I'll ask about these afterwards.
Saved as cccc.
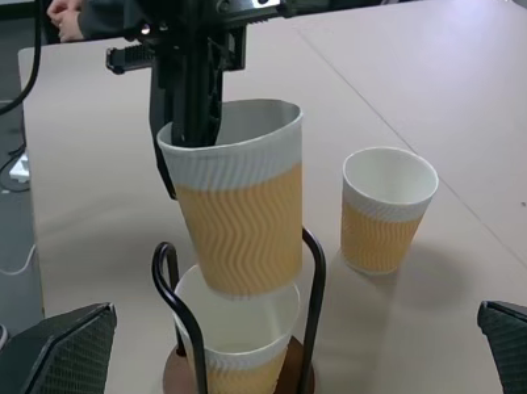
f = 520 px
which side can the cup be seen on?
right

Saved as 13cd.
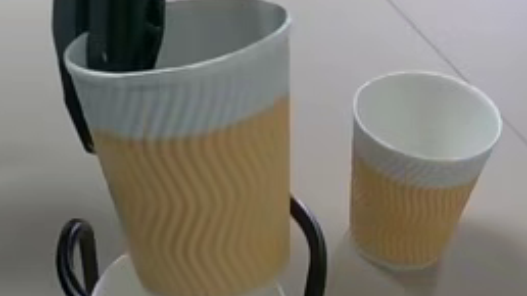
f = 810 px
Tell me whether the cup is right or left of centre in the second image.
right

